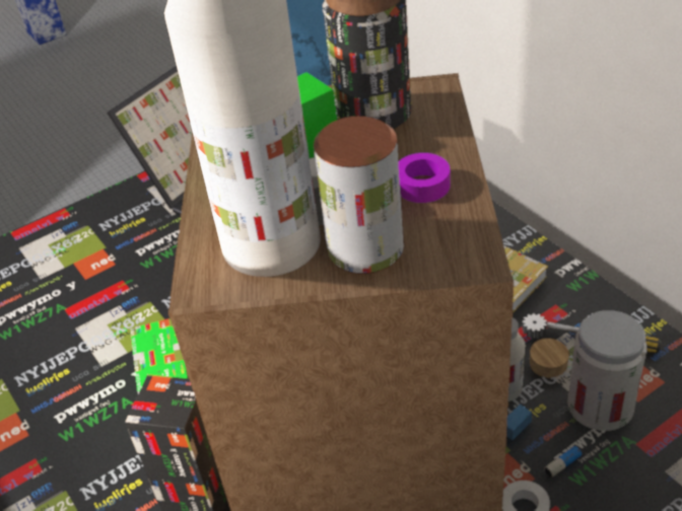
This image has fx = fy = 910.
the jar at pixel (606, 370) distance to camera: 107.3 cm
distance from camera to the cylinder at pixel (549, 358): 122.5 cm
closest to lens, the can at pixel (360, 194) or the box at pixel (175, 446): the can
